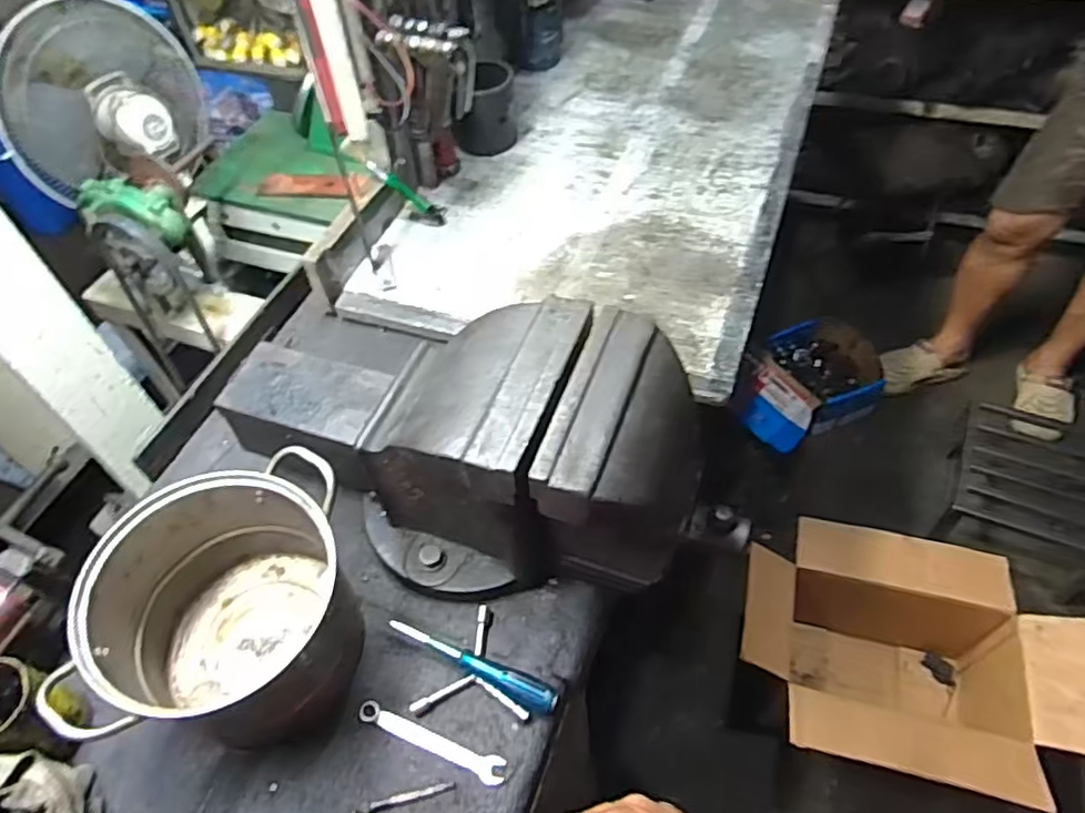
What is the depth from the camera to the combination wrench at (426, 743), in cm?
66.5
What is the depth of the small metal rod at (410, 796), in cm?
64.0
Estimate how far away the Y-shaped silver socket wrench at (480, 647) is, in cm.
70.4
